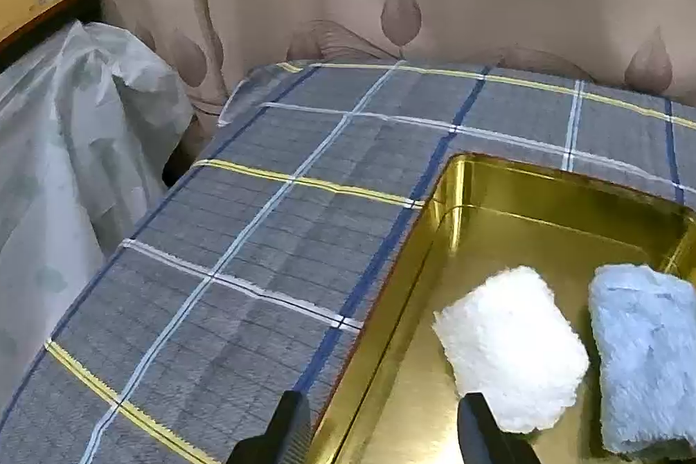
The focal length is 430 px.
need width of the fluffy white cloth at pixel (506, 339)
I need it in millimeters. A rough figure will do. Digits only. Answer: 61
